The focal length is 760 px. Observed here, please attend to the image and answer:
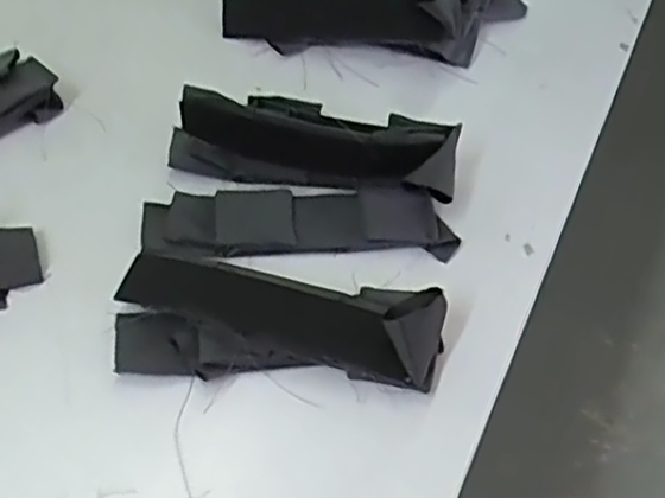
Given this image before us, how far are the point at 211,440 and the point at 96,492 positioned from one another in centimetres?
6.6

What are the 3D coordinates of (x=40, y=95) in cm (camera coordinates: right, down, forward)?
(-21.7, -11.5, 56.5)

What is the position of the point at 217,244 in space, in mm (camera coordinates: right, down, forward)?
(-76, -3, 503)

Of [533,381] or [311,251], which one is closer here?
[311,251]

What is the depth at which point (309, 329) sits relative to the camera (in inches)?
18.04

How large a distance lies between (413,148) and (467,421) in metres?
0.185

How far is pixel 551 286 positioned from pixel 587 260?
0.097 m

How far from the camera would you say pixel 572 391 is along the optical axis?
59.26 inches

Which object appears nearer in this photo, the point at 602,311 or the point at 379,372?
the point at 379,372

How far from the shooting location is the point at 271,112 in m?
0.526

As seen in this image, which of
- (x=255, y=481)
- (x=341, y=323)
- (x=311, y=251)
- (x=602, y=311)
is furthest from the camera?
(x=602, y=311)

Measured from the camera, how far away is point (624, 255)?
1.542 meters

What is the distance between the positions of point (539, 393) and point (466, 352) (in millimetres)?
1103

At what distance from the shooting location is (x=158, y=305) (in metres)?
0.461

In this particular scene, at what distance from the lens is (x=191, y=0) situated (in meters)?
0.654

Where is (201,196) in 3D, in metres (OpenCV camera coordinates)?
(-0.092, -0.037, 0.536)

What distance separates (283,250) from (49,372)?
16.4 cm

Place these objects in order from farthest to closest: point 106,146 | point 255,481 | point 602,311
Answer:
point 602,311 → point 106,146 → point 255,481

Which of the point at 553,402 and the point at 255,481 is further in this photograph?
the point at 553,402

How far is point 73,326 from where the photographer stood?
1.531ft

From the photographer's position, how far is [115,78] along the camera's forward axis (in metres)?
0.654

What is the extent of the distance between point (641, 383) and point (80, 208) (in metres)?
1.167

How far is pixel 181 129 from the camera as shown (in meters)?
0.569
